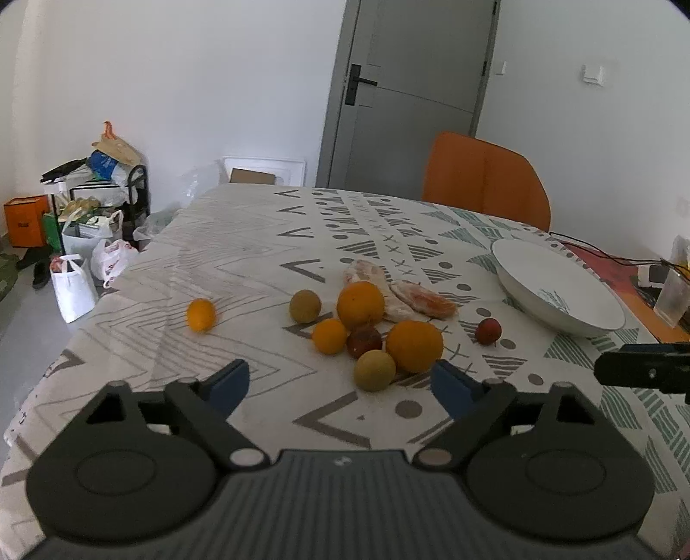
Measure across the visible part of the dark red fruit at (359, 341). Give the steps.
True size ~ 2.5 cm
Opposite edges: (347, 347), (380, 333)
Apparent size = sqrt((380 - 347)**2 + (347 - 333)**2) = 36 px
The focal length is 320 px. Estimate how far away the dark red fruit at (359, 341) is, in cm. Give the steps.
Depth = focal length * true size / apparent size = 320 * 2.5 / 36 = 22.2 cm
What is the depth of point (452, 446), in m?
0.063
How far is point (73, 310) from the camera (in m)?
1.057
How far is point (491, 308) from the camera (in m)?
0.318
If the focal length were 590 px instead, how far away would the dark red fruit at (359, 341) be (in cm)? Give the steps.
Depth = focal length * true size / apparent size = 590 * 2.5 / 36 = 41.0 cm
